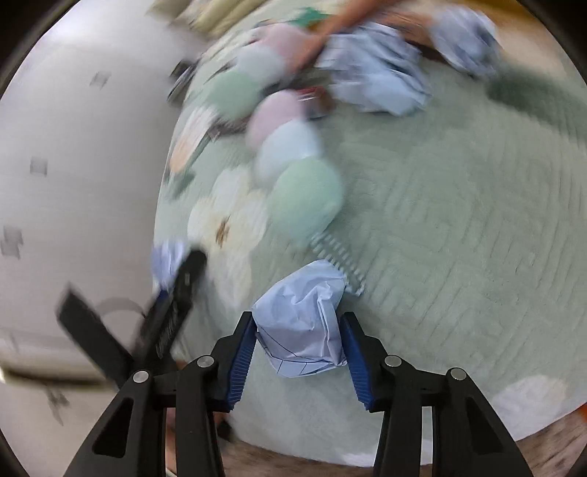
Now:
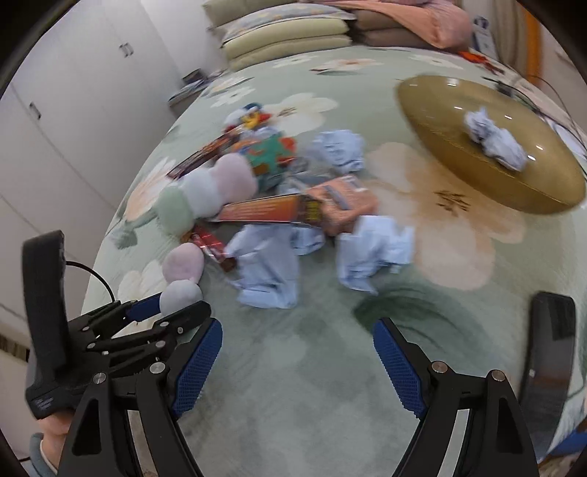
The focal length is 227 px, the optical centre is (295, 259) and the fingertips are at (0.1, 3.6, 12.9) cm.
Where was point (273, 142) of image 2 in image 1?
[312, 9]
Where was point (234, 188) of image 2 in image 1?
[294, 44]
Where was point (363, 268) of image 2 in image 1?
[468, 44]
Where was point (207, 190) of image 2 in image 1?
[265, 56]
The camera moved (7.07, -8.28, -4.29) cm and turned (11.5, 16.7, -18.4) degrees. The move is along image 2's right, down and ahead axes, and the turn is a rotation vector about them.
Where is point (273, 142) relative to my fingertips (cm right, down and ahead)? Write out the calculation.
Same point in image 1: (312, 9)
Lens distortion: too large to triangulate
Estimated depth ≈ 21.9 cm
Right of the camera ≈ -2.4 cm
Down from the camera ≈ -12.6 cm
Offset = (right, down, depth) - fingertips = (-2.4, -12.6, 21.9) - (0.1, 3.6, 12.9) = (-2.5, -16.2, 9.0) cm
If I closed now, would that point be between the fingertips? no
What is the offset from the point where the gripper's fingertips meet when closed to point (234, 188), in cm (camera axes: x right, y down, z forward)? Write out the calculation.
Same point in image 1: (294, 44)
Lens distortion: too large to triangulate
Estimated depth ≈ 20.5 cm
Right of the camera ≈ -5.9 cm
Down from the camera ≈ -6.9 cm
Offset = (right, down, depth) - fingertips = (-5.9, -6.9, 20.5) - (0.1, 3.6, 12.9) = (-6.0, -10.5, 7.6) cm
If I closed now, would that point be between the fingertips? no
